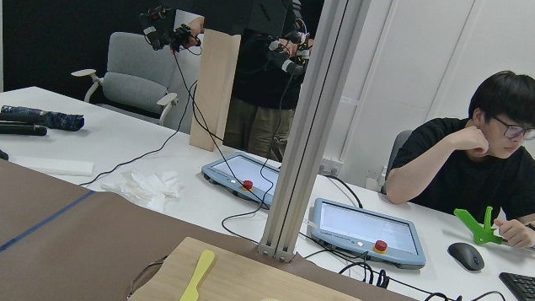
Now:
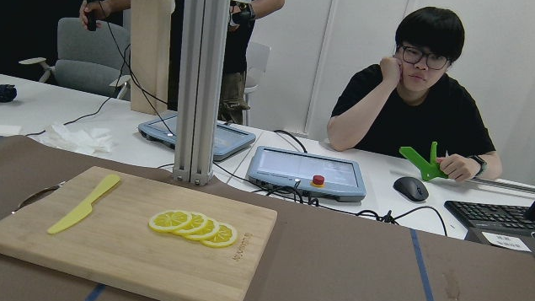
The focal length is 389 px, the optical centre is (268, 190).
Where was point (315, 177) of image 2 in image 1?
[378, 242]
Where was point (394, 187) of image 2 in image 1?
[449, 252]
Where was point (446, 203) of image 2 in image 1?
[502, 275]
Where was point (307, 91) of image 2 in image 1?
[347, 121]
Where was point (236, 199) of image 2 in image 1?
[322, 283]
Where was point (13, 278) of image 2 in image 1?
out of view
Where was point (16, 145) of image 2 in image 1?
[109, 203]
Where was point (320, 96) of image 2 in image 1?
[359, 127]
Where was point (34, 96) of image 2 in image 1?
[99, 125]
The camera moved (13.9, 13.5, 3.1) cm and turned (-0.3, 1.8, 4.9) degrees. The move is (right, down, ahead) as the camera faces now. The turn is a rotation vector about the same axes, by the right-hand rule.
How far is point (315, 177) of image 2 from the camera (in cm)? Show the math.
Match in image 1: (378, 242)
Lens distortion: small
With the camera's turn undone = (378, 242) rotated by (0.3, -1.8, -4.9) degrees = (369, 231)
Shift in x = 369 - 315 = 54 px
Pixels from centre = 369 - 268 = 101 px
Depth = (focal length × move right - pixels from centre × move ahead) / shift = (389 × 13.9 - 101 × 3.1) / 54 = (5407.1 - 313.1) / 54 = 5094 / 54 = 94.3 cm
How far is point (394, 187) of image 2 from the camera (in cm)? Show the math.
Match in image 1: (449, 252)
Lens distortion: small
With the camera's turn undone = (449, 252) rotated by (0.3, -1.8, -4.9) degrees = (439, 234)
Shift in y = 234 - 187 = 47 px
Pixels from centre = 234 - 190 = 44 px
Depth = (focal length × move down - pixels from centre × move ahead) / shift = (389 × 13.5 - 44 × 3.1) / 47 = (5251.5 - 136.4) / 47 = 5115.1 / 47 = 108.8 cm
